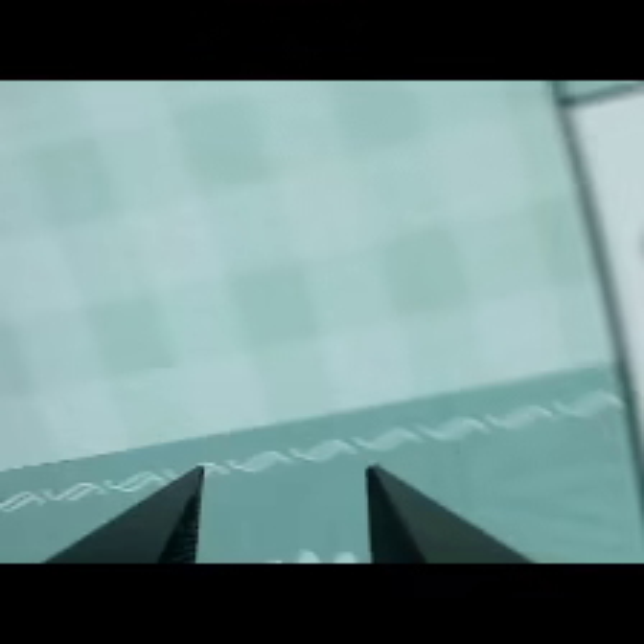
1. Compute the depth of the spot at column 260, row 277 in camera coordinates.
I'd estimate 35.4 centimetres.
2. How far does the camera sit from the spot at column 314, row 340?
35.8 centimetres, roughly.
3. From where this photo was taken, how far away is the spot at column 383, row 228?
The depth is 34.8 centimetres.
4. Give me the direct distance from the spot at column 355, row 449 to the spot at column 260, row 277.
Roughly 10.9 centimetres in a straight line.
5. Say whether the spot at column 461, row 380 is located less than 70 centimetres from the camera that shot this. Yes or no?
Yes.
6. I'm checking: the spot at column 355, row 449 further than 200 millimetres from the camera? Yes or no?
Yes.
